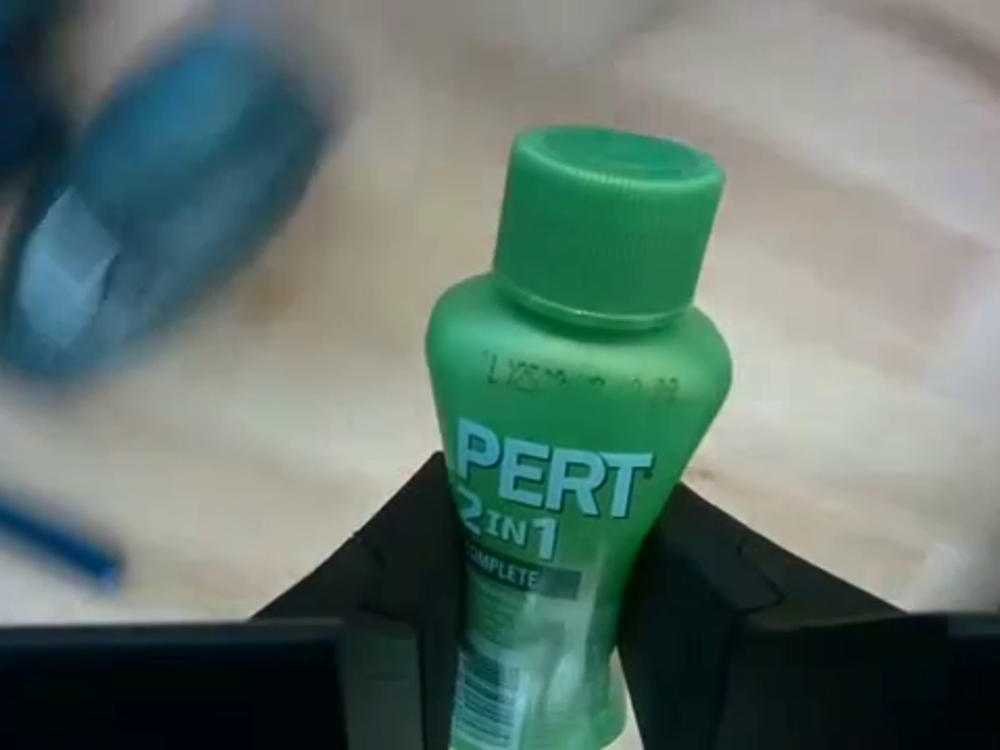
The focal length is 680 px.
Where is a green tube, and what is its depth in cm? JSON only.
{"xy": [576, 353], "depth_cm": 6.8}
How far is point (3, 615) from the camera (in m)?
0.221
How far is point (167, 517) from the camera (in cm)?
21.1
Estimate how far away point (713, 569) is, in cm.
6.7
